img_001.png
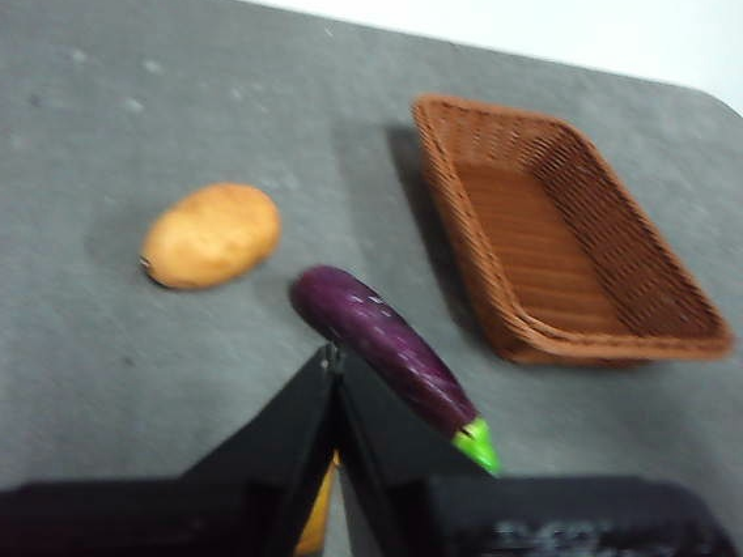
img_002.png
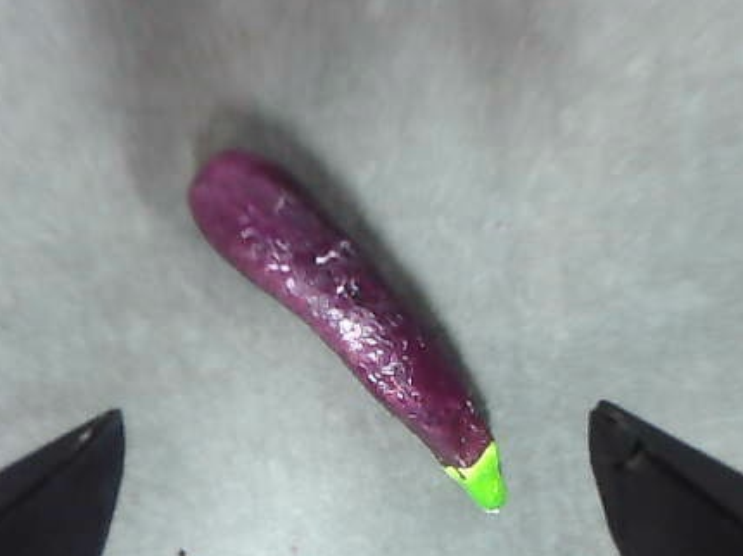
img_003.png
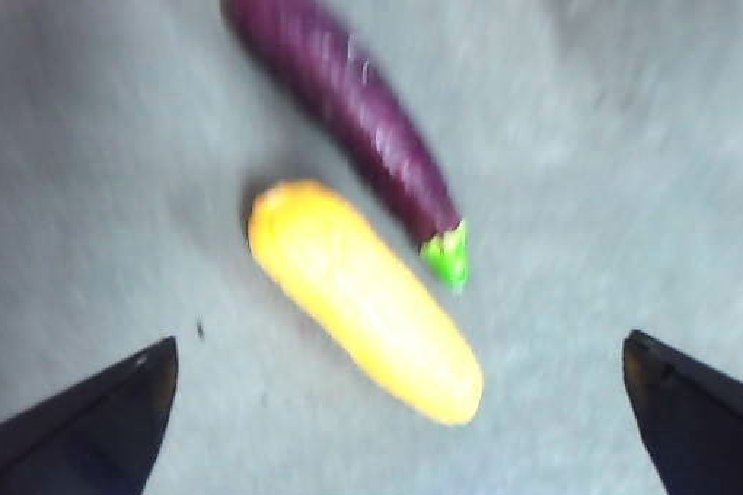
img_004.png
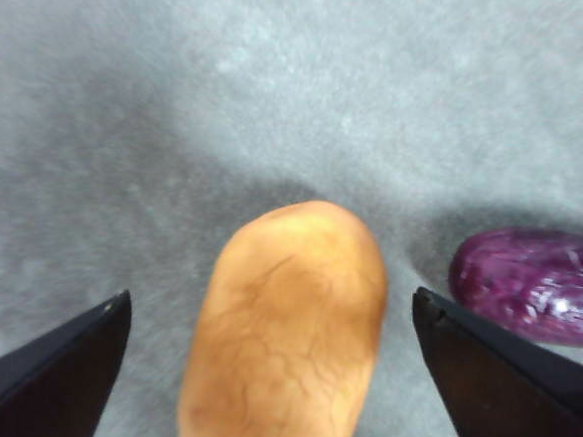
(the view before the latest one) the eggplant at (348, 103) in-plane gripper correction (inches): left by 0.9, up by 0.8
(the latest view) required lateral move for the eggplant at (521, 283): right
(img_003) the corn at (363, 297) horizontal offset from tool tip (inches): left by 0.6
